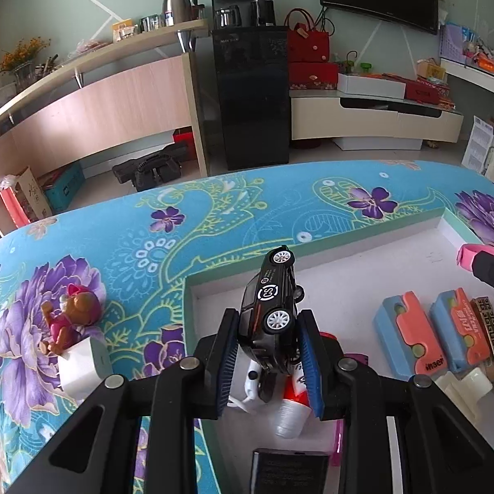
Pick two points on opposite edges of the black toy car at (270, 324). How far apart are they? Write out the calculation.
Actual size ≈ 6.2 cm
Edges: (266, 369), (277, 248)
Apparent size = √((277 − 266)² + (369 − 248)²) = 121 px
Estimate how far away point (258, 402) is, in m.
0.133
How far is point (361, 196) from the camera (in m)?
0.294
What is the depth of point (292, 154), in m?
1.312
